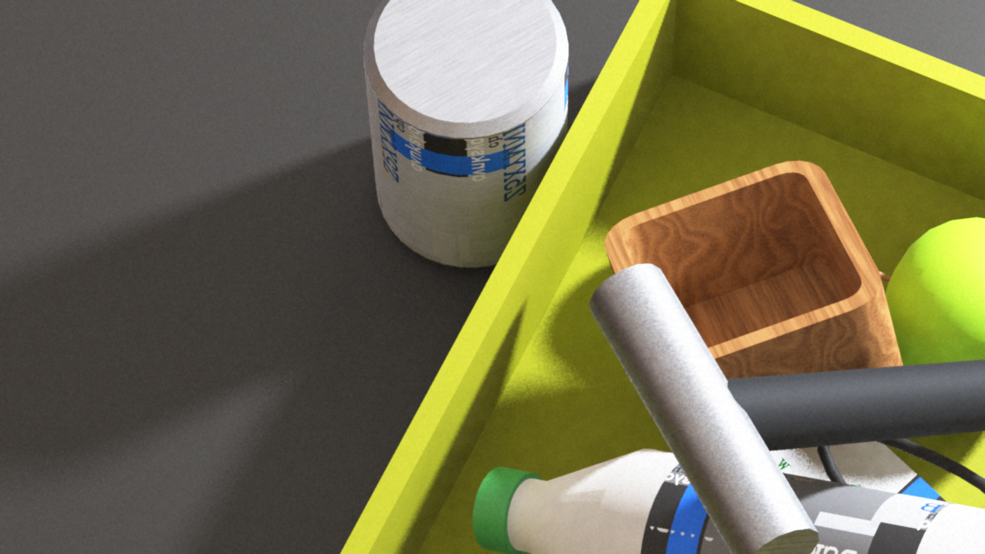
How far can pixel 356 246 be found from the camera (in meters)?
1.280

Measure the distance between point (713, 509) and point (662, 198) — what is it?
0.264 m

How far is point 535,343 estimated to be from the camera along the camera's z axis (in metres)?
1.257

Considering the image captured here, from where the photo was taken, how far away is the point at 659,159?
129.2cm

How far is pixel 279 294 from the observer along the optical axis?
127.1 centimetres

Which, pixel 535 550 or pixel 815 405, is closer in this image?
pixel 815 405

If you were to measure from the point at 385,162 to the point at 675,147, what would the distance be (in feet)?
0.423

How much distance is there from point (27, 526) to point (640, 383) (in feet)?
0.917

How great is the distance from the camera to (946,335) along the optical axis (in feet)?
3.900

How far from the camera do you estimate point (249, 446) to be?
124.3 cm

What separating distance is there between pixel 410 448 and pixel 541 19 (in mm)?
164

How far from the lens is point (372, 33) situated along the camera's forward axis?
1196mm

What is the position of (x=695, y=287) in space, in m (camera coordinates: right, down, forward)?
(0.075, 0.004, 1.223)

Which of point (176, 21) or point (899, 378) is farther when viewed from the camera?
point (176, 21)

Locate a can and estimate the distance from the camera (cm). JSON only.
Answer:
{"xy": [464, 119], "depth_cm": 117.8}

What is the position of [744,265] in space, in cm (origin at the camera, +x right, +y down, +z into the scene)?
(9.3, -0.4, 122.2)

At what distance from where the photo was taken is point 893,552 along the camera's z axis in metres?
1.075
